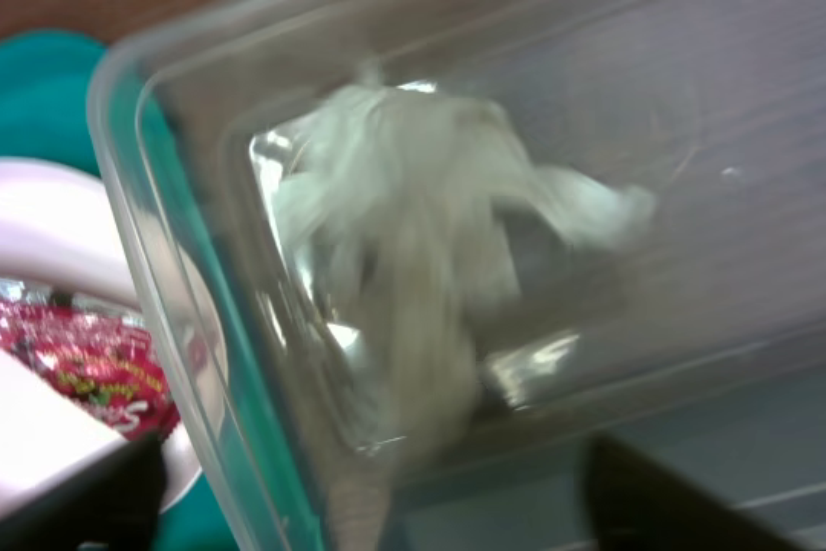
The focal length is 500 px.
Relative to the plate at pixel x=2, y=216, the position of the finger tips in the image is lower.
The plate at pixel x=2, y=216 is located 9 inches from the end effector's fingertips.
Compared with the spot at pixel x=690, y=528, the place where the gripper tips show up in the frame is higher.
